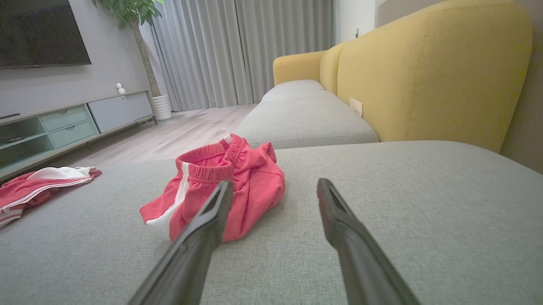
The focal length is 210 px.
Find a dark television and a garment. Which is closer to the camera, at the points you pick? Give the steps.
Dark television: at (48, 16), depth ≈ 187.4 cm
Garment: at (240, 159), depth ≈ 28.5 cm
Depths: 28.5 < 187.4
Closer to the camera: garment
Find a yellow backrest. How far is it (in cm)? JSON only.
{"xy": [432, 72], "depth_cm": 51.5}
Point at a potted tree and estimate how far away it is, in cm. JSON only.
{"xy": [134, 12], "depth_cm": 277.9}
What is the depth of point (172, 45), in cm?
368.2
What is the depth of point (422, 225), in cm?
23.8
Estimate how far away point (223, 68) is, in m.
3.742
